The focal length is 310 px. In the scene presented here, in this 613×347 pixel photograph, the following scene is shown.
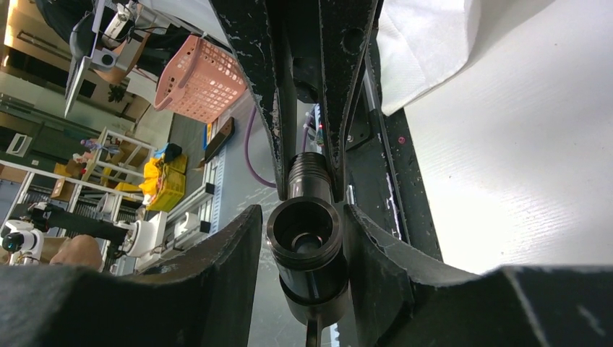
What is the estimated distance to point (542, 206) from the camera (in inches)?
11.30

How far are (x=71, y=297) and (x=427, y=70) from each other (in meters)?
0.47

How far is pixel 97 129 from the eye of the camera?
4677 mm

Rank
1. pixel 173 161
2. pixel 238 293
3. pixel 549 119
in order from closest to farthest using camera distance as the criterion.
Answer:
pixel 238 293, pixel 549 119, pixel 173 161

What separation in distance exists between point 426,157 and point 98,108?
18.360 ft

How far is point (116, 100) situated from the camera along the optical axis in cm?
492.2

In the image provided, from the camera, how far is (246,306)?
11.1 cm

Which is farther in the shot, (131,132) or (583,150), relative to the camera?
(131,132)

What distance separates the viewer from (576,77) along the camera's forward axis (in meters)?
0.30

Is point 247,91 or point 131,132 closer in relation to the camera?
point 247,91

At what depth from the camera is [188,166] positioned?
338.9 cm

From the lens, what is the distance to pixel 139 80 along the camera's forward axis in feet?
16.29

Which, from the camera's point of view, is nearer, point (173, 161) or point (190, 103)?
point (190, 103)

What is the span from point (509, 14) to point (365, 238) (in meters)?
0.41

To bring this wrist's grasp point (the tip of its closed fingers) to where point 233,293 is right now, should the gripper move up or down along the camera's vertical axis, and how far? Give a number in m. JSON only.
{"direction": "down", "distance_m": 0.019}

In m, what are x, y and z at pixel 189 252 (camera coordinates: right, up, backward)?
(-0.033, -0.023, -0.090)

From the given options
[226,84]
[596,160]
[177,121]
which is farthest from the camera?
[177,121]

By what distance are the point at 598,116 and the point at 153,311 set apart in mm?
374

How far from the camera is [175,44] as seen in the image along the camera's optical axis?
4.316 feet

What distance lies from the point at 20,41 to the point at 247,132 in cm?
541.8

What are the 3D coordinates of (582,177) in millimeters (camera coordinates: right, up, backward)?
(244, -3, -273)

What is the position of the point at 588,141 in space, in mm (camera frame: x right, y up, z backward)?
(253, 30, -277)

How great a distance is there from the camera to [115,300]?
0.137 feet

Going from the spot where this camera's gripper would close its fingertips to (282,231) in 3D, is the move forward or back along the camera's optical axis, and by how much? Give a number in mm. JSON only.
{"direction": "back", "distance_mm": 39}

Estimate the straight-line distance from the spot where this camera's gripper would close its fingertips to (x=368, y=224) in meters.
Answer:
0.04

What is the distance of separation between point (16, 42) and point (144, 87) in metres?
1.60

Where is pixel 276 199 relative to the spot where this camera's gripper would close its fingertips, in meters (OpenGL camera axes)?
(-0.053, -0.030, -0.452)
